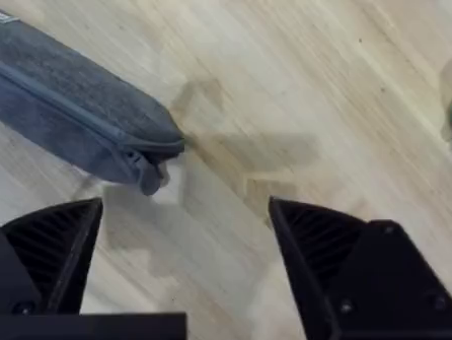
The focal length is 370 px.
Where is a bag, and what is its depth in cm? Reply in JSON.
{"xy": [49, 91], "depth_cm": 25.9}
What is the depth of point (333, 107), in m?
0.367
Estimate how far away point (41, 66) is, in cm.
26.3
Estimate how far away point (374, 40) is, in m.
0.364
